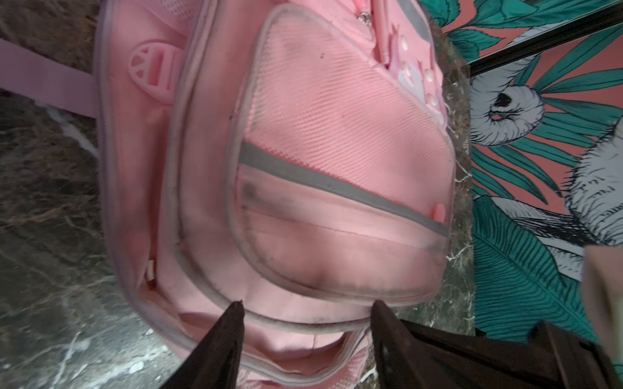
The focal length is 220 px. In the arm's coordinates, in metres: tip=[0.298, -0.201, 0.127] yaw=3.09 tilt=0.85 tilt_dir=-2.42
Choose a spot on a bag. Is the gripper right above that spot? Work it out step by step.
Bag: at (277, 151)
Spot straight below the gripper: (215, 263)
Gap right in the picture ≈ -0.006 m (as if seen from straight overhead; perspective puts the point's pixel right of the landing spot)
Gap up in the picture ≈ 0.067 m
Picture right, in the arm's axes = (cos(yaw), sin(yaw)) = (cos(3.09), sin(3.09)) = (-0.999, 0.052)
Picture up, in the arm's axes = (-sin(yaw), cos(yaw)) = (-0.052, -0.999)
Move = gap right × picture right + gap up × picture up = -0.006 × (-0.999, 0.052) + 0.067 × (-0.052, -0.999) = (0.003, -0.067) m
Target = tip + move = (0.298, -0.201) + (0.003, -0.067) = (0.301, -0.268) m
Length of the move = √(0.003² + (-0.067)²) = 0.067 m
Lined up (within 0.02 m)? 0.067 ≥ 0.02, so no
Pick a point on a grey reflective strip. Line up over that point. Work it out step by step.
Grey reflective strip: at (256, 158)
Spot straight below the gripper: (215, 263)
Gap right in the picture ≈ -0.016 m (as if seen from straight overhead; perspective puts the point's pixel right of the landing spot)
Gap up in the picture ≈ 0.063 m
Picture right, in the arm's axes = (cos(yaw), sin(yaw)) = (cos(3.09), sin(3.09)) = (-0.999, 0.052)
Picture up, in the arm's axes = (-sin(yaw), cos(yaw)) = (-0.052, -0.999)
Move = gap right × picture right + gap up × picture up = -0.016 × (-0.999, 0.052) + 0.063 × (-0.052, -0.999) = (0.013, -0.064) m
Target = tip + move = (0.298, -0.201) + (0.013, -0.064) = (0.311, -0.265) m
Length of the move = √(0.013² + (-0.064)²) = 0.065 m
Already lined up (within 0.02 m)? 0.065 ≥ 0.02, so no
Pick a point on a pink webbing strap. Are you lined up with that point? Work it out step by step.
Pink webbing strap: at (55, 81)
Spot straight below the gripper: (215, 263)
Gap right in the picture ≈ -0.096 m
Gap up in the picture ≈ 0.113 m
Picture right, in the arm's axes = (cos(yaw), sin(yaw)) = (cos(3.09), sin(3.09)) = (-0.999, 0.052)
Picture up, in the arm's axes = (-sin(yaw), cos(yaw)) = (-0.052, -0.999)
Move = gap right × picture right + gap up × picture up = -0.096 × (-0.999, 0.052) + 0.113 × (-0.052, -0.999) = (0.090, -0.118) m
Target = tip + move = (0.298, -0.201) + (0.090, -0.118) = (0.388, -0.319) m
Length of the move = √(0.090² + (-0.118)²) = 0.148 m
Lined up (within 0.02 m)? 0.148 ≥ 0.02, so no
